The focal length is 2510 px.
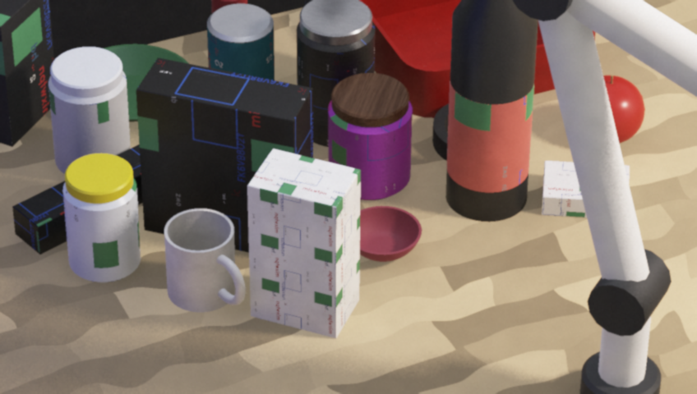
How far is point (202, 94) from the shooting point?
2540 mm

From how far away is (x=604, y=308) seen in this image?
7.737 feet

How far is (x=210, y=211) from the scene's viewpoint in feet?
8.403

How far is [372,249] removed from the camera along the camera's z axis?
2.632 metres

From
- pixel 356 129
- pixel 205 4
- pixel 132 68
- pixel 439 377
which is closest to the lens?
pixel 439 377

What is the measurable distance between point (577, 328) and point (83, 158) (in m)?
0.532

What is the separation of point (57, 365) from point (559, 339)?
19.80 inches

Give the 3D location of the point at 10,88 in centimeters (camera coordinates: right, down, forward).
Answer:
(-36.8, -11.9, 273.2)

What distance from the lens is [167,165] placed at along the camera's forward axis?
259.5cm

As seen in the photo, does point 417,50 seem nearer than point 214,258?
No

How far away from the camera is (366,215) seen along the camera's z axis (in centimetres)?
265.1

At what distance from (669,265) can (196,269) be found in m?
0.497

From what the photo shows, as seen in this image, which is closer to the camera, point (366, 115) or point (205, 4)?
point (366, 115)

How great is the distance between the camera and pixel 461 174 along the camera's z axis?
265.1 centimetres

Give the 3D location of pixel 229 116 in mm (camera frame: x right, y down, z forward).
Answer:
(-120, -81, 2529)

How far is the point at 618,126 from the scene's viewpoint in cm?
274.0

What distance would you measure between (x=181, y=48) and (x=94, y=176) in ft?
1.386
